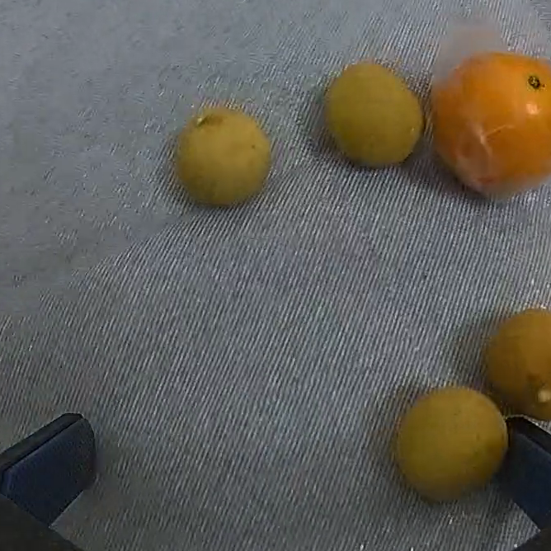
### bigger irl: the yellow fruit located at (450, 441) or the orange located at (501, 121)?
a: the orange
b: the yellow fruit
a

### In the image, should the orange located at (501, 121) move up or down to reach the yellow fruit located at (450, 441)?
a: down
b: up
a

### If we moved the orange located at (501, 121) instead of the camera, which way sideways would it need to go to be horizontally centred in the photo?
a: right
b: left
b

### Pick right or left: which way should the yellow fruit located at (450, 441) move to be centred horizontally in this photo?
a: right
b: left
b

